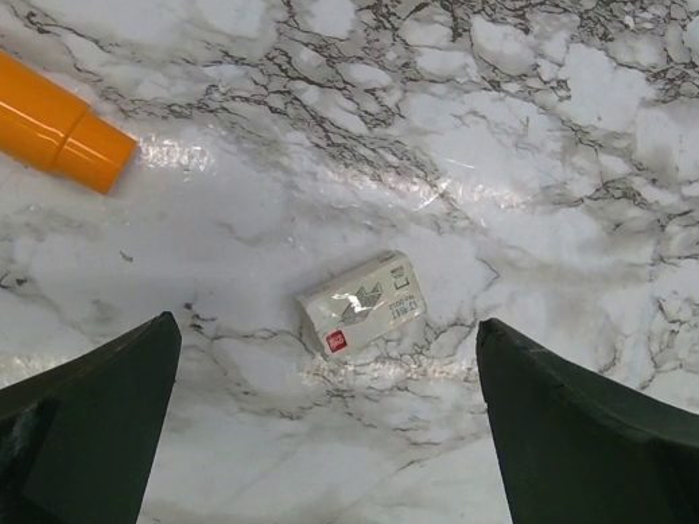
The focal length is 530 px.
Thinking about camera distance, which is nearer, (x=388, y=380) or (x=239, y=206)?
(x=239, y=206)

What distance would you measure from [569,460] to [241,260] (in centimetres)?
17.6

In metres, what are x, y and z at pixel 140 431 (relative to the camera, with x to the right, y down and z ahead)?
(-0.048, 0.039, 0.121)

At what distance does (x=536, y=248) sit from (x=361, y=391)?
4.82 inches

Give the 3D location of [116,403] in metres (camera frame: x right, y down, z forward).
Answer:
(-0.048, 0.029, 0.108)

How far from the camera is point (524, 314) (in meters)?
0.29

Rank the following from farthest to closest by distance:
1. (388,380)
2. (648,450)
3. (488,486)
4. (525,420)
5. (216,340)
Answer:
(488,486)
(388,380)
(216,340)
(525,420)
(648,450)

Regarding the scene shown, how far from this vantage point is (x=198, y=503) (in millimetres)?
246

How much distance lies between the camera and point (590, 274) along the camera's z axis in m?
0.30

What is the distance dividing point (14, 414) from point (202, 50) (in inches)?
7.16

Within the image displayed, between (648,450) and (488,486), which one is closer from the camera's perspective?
(648,450)

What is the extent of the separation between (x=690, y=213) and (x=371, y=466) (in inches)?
9.63

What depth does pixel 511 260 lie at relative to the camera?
0.930 ft

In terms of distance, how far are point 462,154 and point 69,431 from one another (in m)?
0.22

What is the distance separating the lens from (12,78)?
178mm

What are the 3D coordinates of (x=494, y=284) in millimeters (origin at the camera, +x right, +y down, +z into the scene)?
(78, 12, 282)

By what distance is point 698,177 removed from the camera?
1.046 ft

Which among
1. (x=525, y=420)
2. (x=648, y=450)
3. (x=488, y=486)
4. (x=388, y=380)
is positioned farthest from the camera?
(x=488, y=486)

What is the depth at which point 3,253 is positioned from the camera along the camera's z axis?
0.21 metres

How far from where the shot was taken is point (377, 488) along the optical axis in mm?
275

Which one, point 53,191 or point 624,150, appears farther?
point 624,150

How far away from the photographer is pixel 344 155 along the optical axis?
0.811 feet

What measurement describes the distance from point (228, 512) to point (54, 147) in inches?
7.08
